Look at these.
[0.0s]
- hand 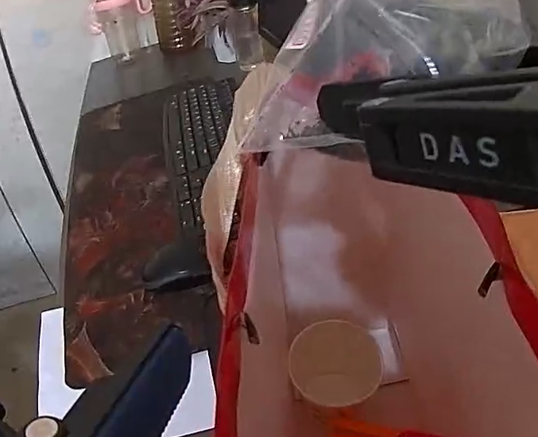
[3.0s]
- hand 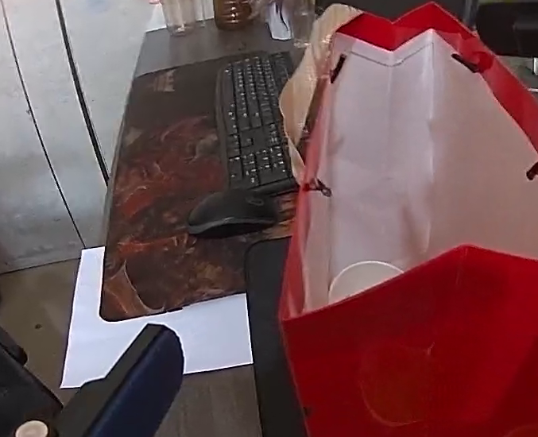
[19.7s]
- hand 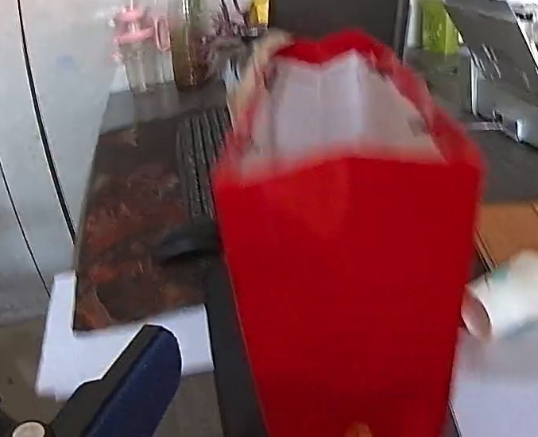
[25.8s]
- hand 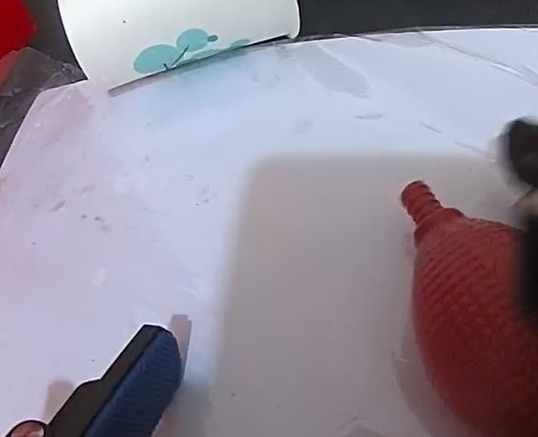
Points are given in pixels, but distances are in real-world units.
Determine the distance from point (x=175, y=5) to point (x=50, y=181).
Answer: around 8.0 cm
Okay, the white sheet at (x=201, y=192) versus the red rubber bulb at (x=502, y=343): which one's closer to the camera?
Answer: the red rubber bulb
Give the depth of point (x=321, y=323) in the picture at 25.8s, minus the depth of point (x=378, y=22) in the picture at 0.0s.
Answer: -2.3 cm
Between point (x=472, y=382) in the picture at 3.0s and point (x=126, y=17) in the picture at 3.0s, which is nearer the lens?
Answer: point (x=472, y=382) in the picture at 3.0s
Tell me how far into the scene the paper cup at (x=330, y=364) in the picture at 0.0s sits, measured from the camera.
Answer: around 35.4 cm
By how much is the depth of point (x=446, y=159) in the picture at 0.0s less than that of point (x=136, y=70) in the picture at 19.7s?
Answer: 121.4 cm
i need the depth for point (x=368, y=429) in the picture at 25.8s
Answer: around 10.6 cm
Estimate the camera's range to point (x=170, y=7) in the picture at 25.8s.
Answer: around 16.2 cm
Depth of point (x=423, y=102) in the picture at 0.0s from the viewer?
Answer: around 9.4 cm
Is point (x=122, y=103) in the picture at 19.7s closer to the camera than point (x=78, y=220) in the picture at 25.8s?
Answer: nope
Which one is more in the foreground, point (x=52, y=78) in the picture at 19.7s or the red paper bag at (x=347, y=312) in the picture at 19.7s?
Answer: the red paper bag at (x=347, y=312) in the picture at 19.7s
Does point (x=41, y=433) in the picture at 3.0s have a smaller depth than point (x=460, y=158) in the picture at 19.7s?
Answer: yep
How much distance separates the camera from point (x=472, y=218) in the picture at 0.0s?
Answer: around 17.7 cm
